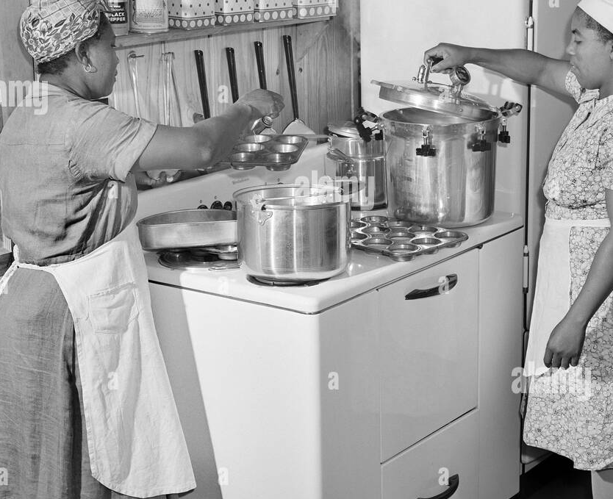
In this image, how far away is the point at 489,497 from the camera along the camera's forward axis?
3.06 m

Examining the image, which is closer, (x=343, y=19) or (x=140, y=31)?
(x=140, y=31)

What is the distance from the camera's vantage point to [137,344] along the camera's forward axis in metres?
2.41

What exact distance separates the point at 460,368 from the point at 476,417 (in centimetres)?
18

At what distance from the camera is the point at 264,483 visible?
8.14 feet

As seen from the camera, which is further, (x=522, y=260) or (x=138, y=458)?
(x=522, y=260)

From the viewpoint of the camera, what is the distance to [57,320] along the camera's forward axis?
7.57 feet

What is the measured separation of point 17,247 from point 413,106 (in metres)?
1.08

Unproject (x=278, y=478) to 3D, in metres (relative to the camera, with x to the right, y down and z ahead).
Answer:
(-0.06, 0.49, 2.45)

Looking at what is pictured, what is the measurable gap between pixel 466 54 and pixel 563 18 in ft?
1.10

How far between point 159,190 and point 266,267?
17.4 inches

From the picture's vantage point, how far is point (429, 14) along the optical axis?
3141 mm

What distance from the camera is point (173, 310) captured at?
101 inches

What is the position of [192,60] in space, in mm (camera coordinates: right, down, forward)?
(-293, -485, 2893)

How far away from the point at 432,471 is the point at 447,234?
584 mm

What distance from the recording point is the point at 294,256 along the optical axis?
7.77 ft

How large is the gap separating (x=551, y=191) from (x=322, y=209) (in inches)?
26.9

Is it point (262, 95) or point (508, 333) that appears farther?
point (508, 333)

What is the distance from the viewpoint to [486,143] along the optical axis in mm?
2813

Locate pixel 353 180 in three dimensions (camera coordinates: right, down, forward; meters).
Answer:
(0.13, -0.18, 2.99)

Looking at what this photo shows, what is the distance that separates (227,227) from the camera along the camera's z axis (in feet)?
8.37
